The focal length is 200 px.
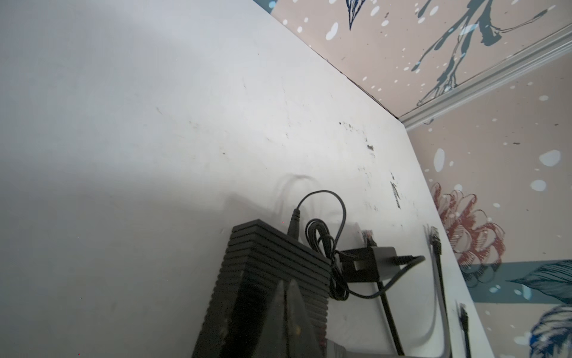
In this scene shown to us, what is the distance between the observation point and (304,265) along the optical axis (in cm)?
11.7

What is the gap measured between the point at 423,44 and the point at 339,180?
0.397 meters

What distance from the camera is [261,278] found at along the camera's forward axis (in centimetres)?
10.0

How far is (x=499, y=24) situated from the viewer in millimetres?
414

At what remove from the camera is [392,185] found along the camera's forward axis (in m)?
0.366

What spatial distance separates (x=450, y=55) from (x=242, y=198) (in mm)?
596

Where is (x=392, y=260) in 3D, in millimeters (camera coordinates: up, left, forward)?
(-75, -101, 187)

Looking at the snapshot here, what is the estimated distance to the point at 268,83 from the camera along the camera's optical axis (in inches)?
8.16

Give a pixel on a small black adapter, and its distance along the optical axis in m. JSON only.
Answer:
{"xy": [368, 263], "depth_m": 0.168}

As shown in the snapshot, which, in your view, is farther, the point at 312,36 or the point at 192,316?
the point at 312,36

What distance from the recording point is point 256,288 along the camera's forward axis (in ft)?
0.320

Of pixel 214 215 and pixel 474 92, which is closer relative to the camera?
pixel 214 215

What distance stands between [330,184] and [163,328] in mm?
179

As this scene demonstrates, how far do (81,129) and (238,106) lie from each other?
9.9 cm

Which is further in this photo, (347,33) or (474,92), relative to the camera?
(474,92)

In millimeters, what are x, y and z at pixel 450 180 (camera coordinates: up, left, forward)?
(-17, -484, 585)

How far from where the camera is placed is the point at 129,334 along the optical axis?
3.23 inches

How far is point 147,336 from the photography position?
85 millimetres
